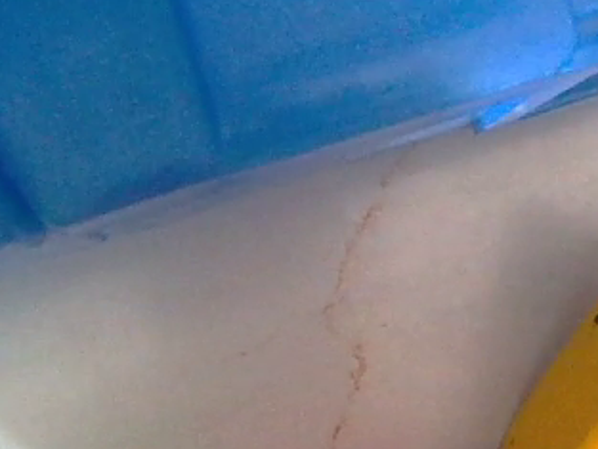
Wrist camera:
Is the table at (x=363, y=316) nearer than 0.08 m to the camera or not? Nope
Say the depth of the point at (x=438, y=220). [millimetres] Approximately 107 mm
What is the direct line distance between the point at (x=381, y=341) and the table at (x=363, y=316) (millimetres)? Approximately 4 mm
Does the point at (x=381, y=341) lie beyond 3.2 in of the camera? Yep
